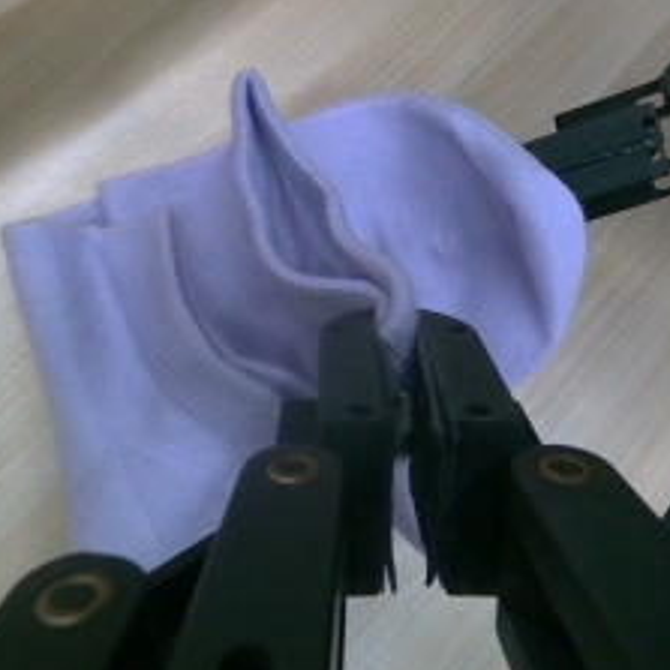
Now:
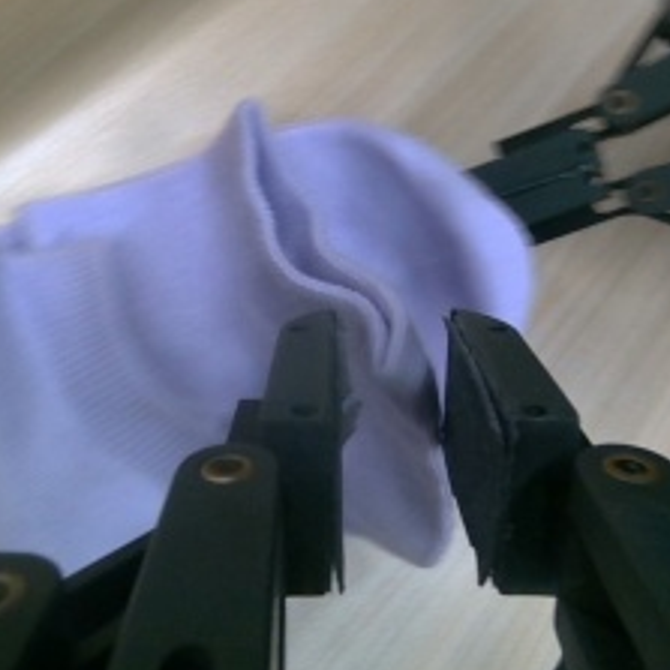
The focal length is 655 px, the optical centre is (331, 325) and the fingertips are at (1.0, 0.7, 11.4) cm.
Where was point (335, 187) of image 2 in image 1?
[396, 158]
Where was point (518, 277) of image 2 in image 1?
[573, 250]
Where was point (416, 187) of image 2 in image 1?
[474, 159]
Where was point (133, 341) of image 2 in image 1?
[204, 306]
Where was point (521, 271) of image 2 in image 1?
[576, 245]
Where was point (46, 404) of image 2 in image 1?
[124, 362]
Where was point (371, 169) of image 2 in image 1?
[430, 141]
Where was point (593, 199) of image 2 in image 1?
[655, 175]
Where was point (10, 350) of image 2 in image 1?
[92, 313]
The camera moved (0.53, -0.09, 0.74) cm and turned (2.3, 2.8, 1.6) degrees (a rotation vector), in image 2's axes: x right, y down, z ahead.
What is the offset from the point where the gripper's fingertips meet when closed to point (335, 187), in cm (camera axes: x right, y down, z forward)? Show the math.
Match in image 1: (396, 158)
Lens distortion: small
Without the rotation = (396, 158) rotated by (-2.3, -2.8, -1.6) degrees = (359, 185)
Shift in x = 359 − 335 = 24 px
Pixels from centre = 359 − 331 = 28 px
Depth = (focal length × move right − pixels from centre × move ahead) / shift = (655 × 0.53 − 28 × 0.74) / 24 = (347.15 − 20.72) / 24 = 326.43 / 24 = 13.6 cm
Right of the camera = (x − centre x) × depth / focal length = (335 − 331) × 13.6 / 655 = 0.1 cm
Down from the camera = (y − centre y) × depth / focal length = (187 − 325) × 13.6 / 655 = -2.9 cm
From the fingertips = (right, down, depth) − fingertips = (0.1, -2.9, 13.6) − (1.0, 0.7, 11.4) = (-0.9, -3.6, 2.2) cm
Would closing now pinch that exact spot? no
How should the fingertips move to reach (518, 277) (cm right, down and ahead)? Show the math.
Match in image 1: (573, 250)
Lens distortion: small, but the parallax is too slight for a reliable depth
Depth ≈ 12.9 cm
Right of the camera = (x − centre x) × depth / focal length = (518 − 331) × 12.9 / 655 = 3.7 cm
Down from the camera = (y − centre y) × depth / focal length = (277 − 325) × 12.9 / 655 = -0.9 cm
From the fingertips = (right, down, depth) − fingertips = (3.7, -0.9, 12.9) − (1.0, 0.7, 11.4) = (2.7, -1.6, 1.5) cm
Would closing now pinch that exact spot? no
